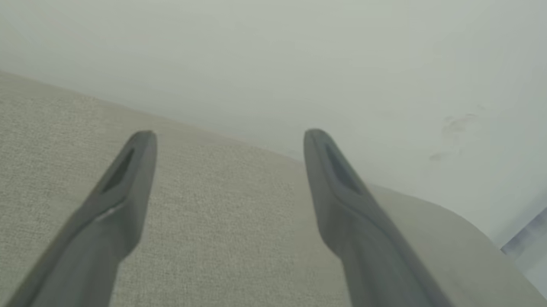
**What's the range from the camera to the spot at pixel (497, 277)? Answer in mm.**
575

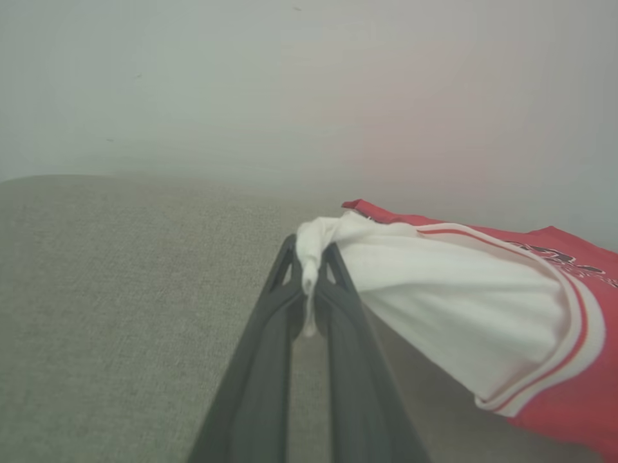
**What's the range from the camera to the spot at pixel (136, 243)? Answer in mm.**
283

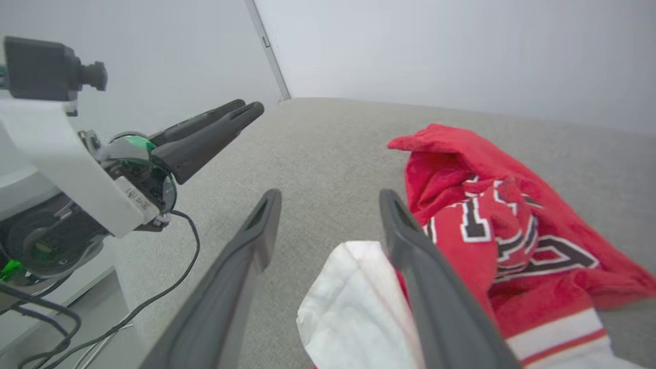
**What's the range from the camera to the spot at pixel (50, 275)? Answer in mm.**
156

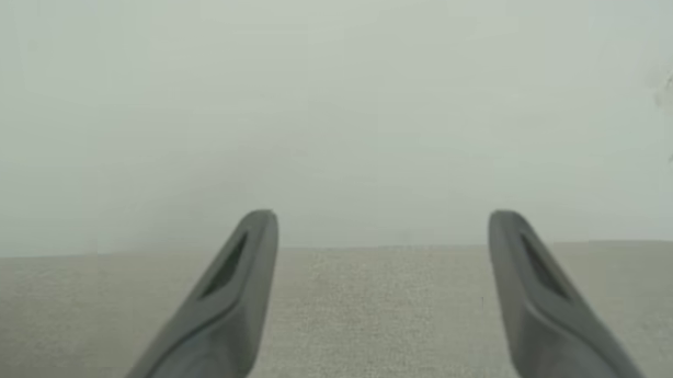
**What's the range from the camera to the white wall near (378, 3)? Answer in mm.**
605

